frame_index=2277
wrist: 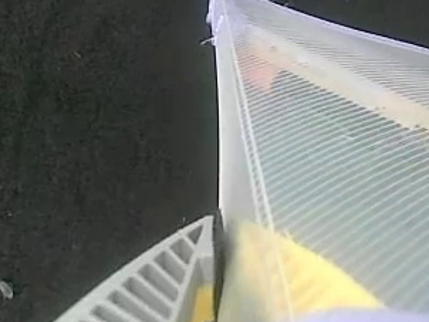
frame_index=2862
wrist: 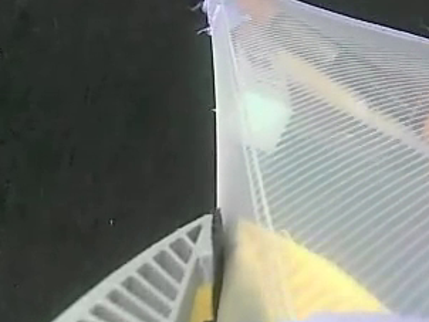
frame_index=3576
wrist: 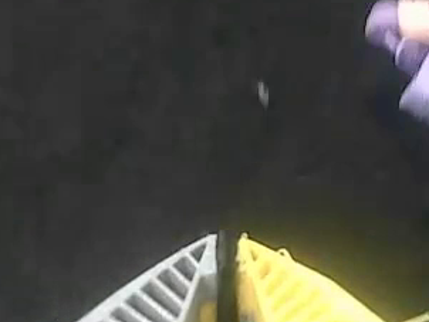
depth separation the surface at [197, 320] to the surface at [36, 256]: 4 inches.
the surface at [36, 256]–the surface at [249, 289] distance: 5 inches.
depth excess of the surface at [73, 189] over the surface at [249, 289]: 4 inches.
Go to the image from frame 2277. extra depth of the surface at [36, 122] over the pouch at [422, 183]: 2 inches.
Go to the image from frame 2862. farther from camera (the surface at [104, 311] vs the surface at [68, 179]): The surface at [68, 179].
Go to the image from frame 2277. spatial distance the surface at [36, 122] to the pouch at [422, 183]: 6 inches.
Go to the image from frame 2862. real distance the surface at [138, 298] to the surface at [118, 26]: 7 inches.
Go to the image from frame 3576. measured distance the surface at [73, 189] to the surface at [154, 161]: 1 inch.
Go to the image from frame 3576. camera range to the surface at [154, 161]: 9 inches.
